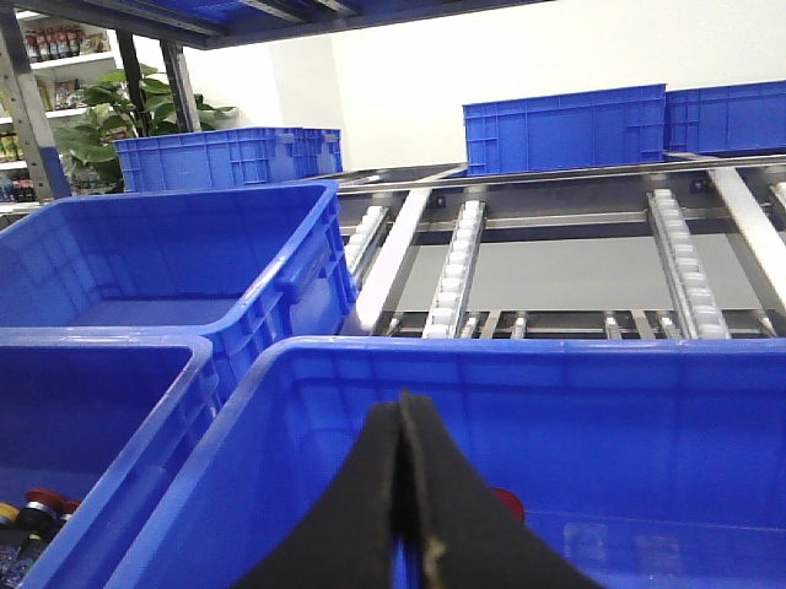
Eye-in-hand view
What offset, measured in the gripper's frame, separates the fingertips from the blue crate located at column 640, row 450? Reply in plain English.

17.0 cm to the right, 18.9 cm down and 25.9 cm forward, gripper frame.

